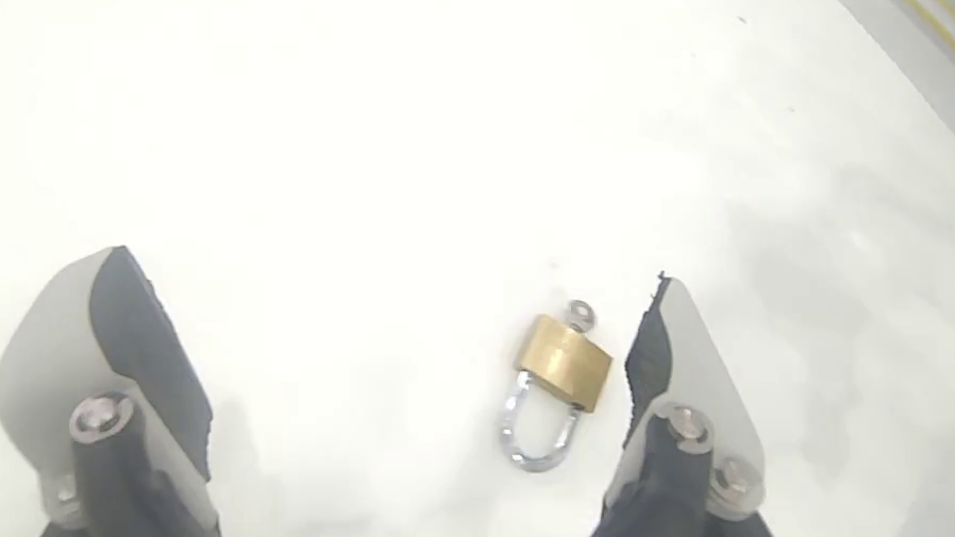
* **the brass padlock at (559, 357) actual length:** 98 millimetres
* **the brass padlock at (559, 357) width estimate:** 42 millimetres
